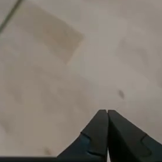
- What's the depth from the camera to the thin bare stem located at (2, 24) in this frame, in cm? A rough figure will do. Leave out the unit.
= 35
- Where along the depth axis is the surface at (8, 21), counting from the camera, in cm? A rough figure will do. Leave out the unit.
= 34
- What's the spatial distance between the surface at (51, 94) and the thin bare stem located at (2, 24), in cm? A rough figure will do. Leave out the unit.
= 17
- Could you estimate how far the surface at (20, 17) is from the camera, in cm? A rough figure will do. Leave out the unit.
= 33
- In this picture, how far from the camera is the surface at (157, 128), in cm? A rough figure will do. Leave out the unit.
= 21
